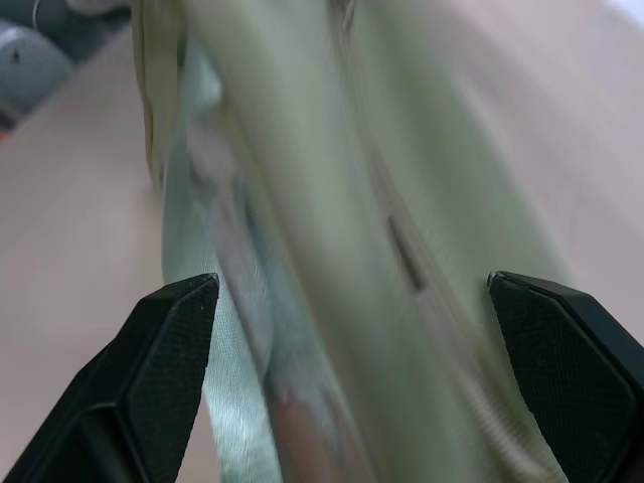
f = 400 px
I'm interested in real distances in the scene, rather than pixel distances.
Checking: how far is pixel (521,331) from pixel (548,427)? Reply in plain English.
Just about 0.8 in.
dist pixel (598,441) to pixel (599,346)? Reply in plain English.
Estimated: 0.6 in.
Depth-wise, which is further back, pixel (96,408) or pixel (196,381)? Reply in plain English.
pixel (196,381)
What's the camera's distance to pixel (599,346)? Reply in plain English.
It's about 2.6 in away.
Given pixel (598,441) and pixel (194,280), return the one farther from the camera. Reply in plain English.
Pixel (194,280) is further.
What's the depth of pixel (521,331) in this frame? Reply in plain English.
3.4 in, roughly.
